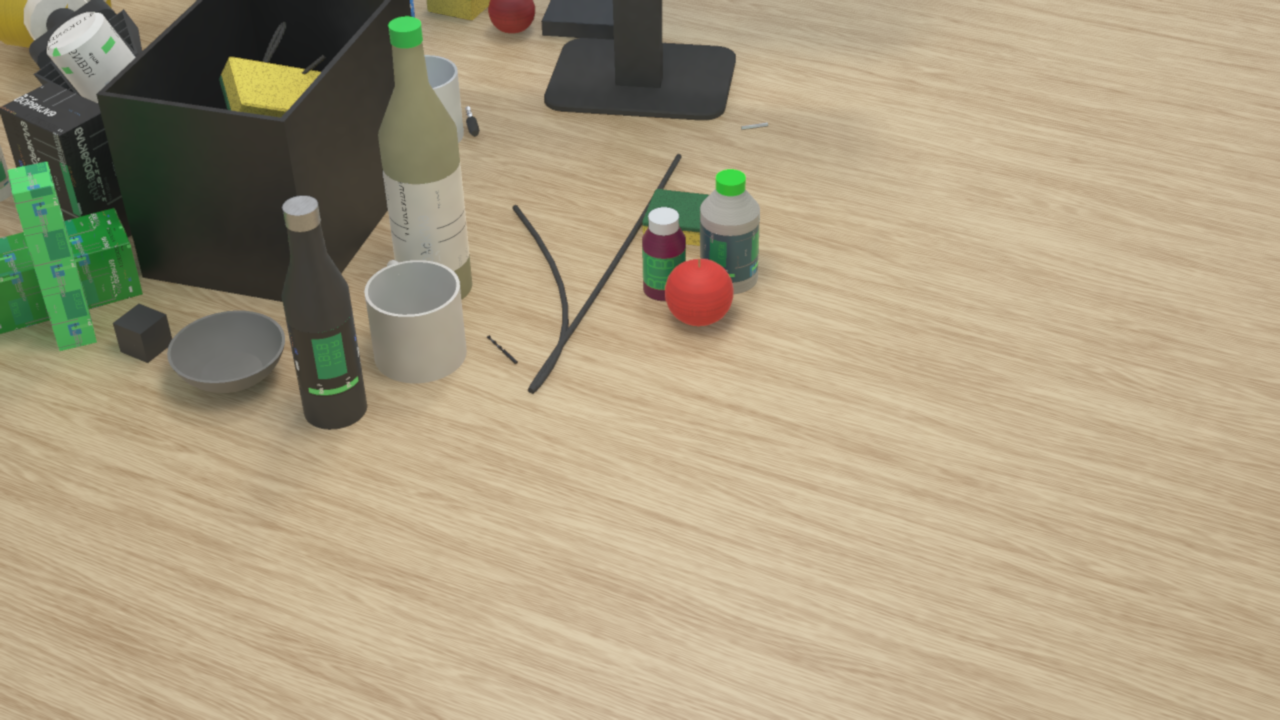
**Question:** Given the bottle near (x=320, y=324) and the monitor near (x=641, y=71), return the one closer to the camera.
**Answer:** The bottle.

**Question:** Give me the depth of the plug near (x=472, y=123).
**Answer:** About 1.97 m.

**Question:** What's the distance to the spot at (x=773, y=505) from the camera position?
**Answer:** About 1.48 m.

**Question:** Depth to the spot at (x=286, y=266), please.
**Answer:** About 1.70 m.

